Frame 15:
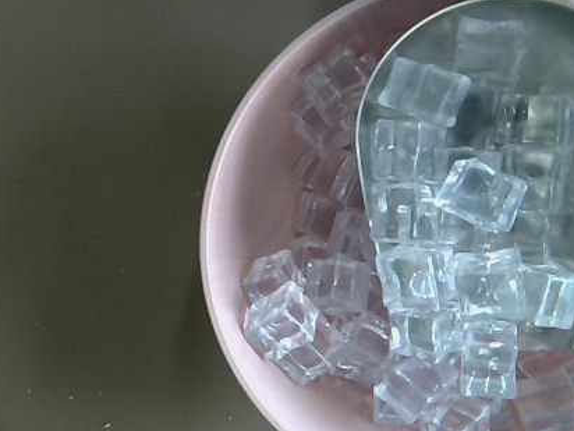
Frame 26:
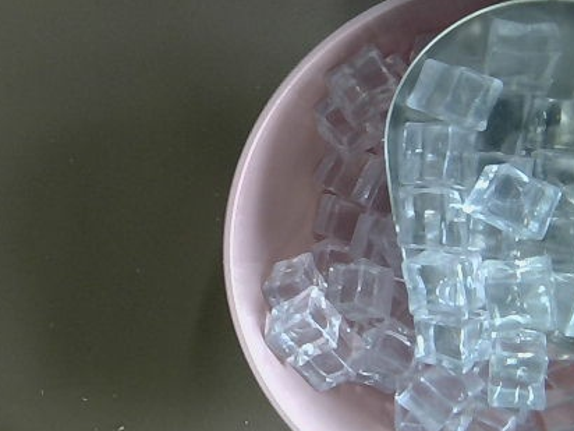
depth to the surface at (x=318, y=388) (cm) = 27.8
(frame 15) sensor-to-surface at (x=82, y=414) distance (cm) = 33.9
